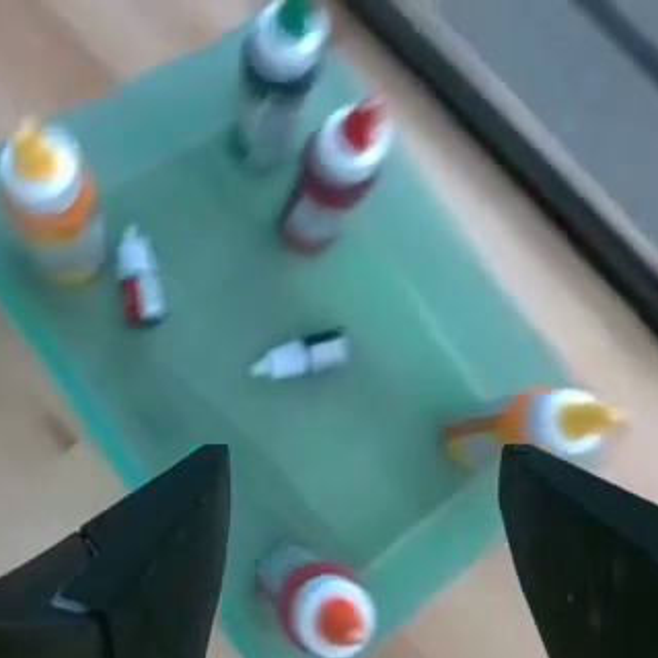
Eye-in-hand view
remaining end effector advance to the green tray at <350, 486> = 0.204 m
